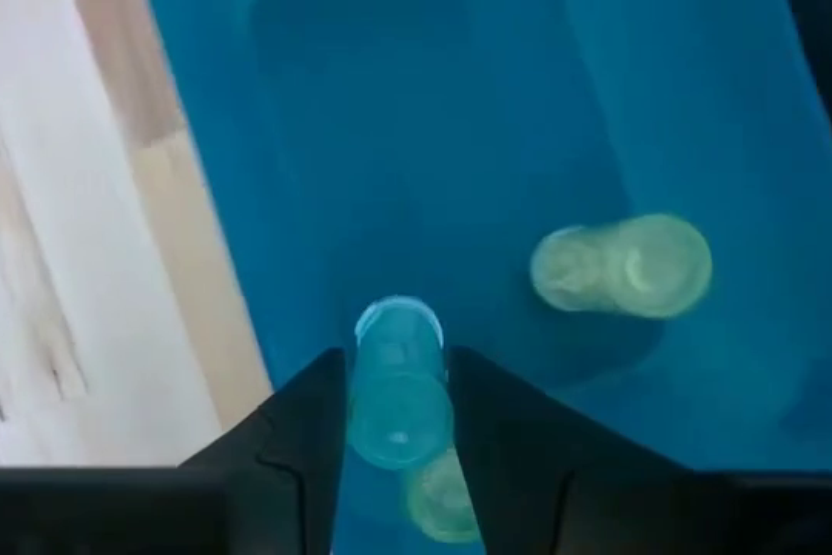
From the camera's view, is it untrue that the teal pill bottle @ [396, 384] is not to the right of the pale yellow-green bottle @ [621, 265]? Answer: no
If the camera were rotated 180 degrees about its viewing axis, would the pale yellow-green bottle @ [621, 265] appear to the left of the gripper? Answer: yes
